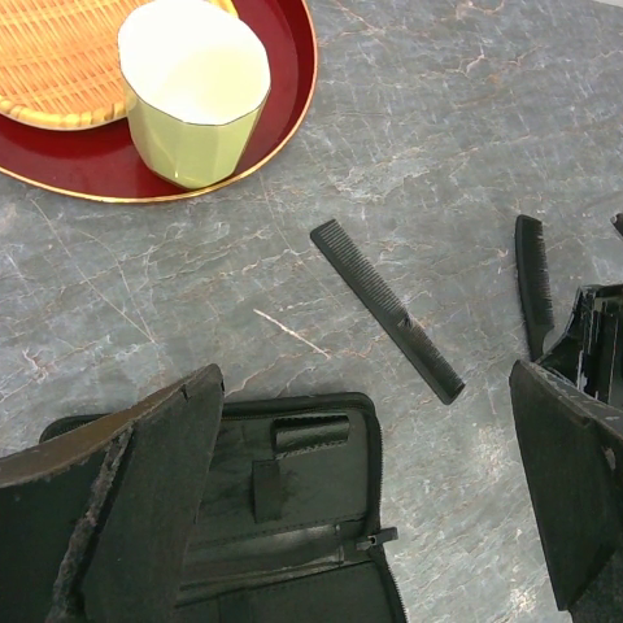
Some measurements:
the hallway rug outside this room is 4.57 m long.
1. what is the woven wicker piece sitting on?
on the red tray with a gold rim
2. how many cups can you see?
there is one cup.
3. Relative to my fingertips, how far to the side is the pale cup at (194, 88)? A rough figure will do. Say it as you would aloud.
Ten centimetres left
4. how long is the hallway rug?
4.57 m
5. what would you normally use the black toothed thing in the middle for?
it's used for combing and tidying hair.
